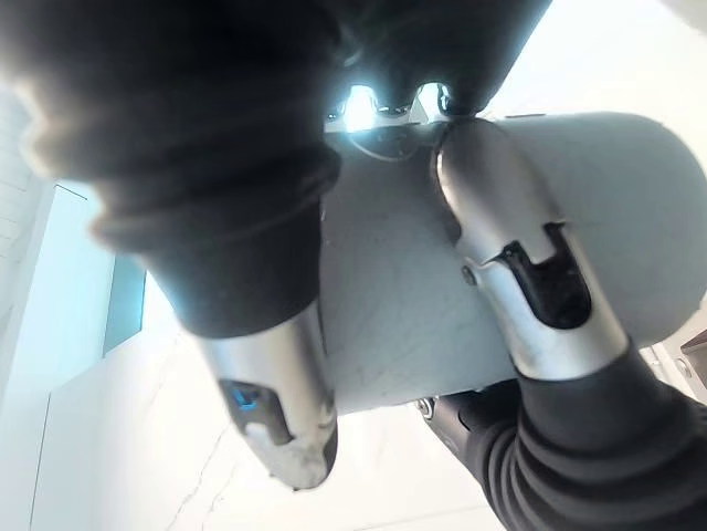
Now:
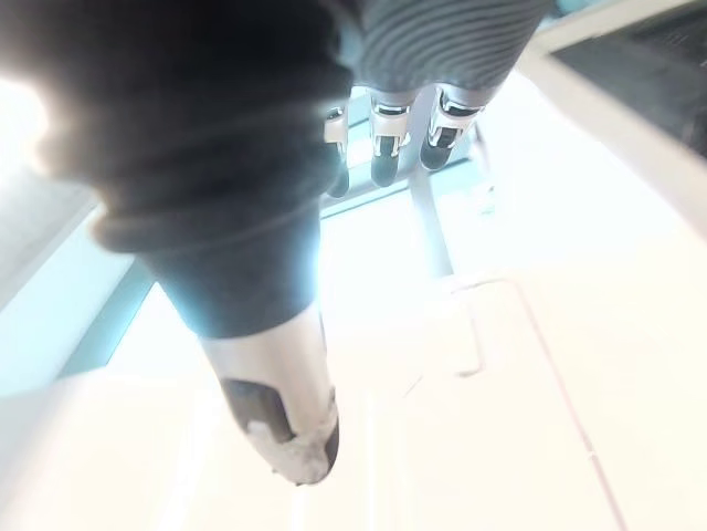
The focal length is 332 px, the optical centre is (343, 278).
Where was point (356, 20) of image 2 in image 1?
on the gripper
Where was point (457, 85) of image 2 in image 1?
on the gripper
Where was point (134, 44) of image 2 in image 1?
on the gripper
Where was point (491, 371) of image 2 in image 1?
hidden
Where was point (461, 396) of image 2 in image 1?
hidden
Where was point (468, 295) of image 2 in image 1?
hidden
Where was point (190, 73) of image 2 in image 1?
on the gripper
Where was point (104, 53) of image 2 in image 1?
on the gripper
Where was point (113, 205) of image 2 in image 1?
on the gripper
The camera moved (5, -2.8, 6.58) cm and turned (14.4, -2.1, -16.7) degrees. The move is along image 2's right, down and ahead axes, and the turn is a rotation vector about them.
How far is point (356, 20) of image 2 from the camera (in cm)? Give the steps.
Match in image 1: it moves with the camera, so can't triangulate
Depth: about 6.0 cm
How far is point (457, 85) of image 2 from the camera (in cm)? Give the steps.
Match in image 1: it moves with the camera, so can't triangulate
Depth: about 10.8 cm
